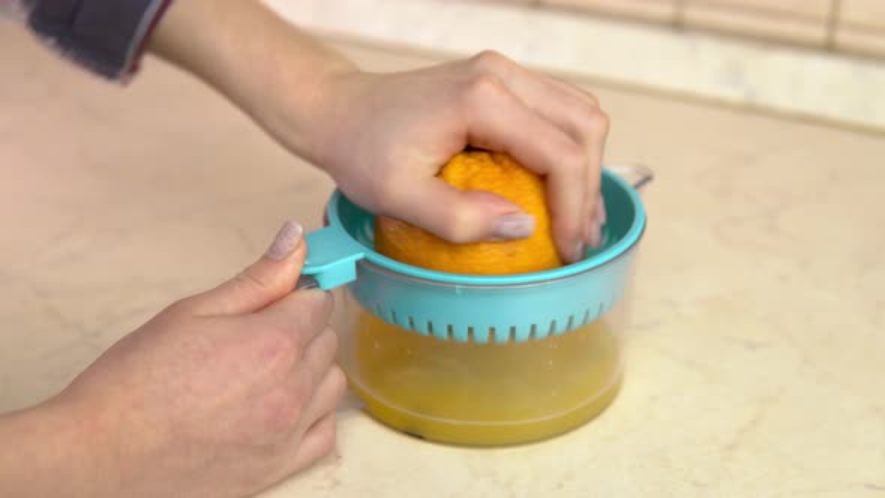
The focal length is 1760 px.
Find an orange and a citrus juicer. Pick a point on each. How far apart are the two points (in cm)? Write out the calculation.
Orange: at (483, 251), depth: about 69.5 cm
Citrus juicer: at (482, 294), depth: about 67.7 cm
Difference in the image plane: about 1.7 cm
Depth difference = 69.5 - 67.7 = 1.8 cm
Total distance = sqrt(difference in the image plane^2 + depth difference^2) = sqrt(1.7^2 + 1.8^2) = 2.5 cm
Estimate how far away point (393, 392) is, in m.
0.723
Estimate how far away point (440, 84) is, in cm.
70.9
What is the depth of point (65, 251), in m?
0.855
